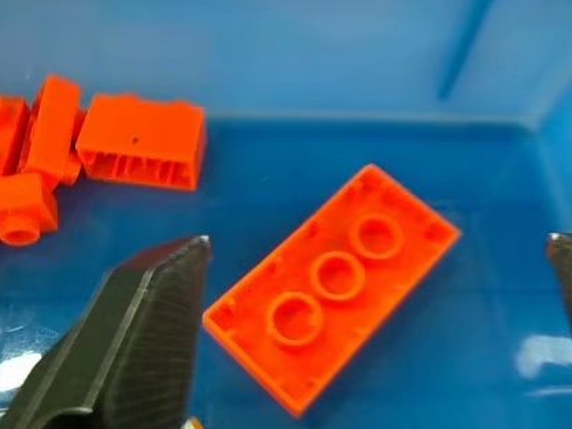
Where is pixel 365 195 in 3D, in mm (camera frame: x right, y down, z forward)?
(23, -6, 159)

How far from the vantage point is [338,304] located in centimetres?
14.0

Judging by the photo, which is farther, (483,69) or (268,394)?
(483,69)

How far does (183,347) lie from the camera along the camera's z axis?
0.266 ft

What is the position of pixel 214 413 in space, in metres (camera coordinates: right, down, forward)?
(-0.018, 0.049, 0.134)

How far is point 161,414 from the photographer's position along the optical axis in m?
0.07

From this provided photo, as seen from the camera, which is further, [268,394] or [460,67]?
[460,67]

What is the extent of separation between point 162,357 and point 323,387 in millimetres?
64

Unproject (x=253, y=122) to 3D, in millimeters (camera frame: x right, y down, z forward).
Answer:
(-11, -30, 179)

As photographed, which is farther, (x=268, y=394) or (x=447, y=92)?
(x=447, y=92)

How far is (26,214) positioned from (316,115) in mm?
94

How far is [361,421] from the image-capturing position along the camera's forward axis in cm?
13.7

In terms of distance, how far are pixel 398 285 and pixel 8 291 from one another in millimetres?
106

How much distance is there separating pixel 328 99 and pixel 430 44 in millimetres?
36

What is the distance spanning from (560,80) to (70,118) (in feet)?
0.51

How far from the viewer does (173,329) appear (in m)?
0.08

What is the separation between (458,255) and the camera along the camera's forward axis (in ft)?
0.54

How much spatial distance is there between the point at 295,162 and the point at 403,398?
0.08 metres

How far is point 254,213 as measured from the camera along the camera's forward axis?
0.16 metres

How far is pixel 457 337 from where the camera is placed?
0.15m

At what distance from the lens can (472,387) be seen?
0.14 m
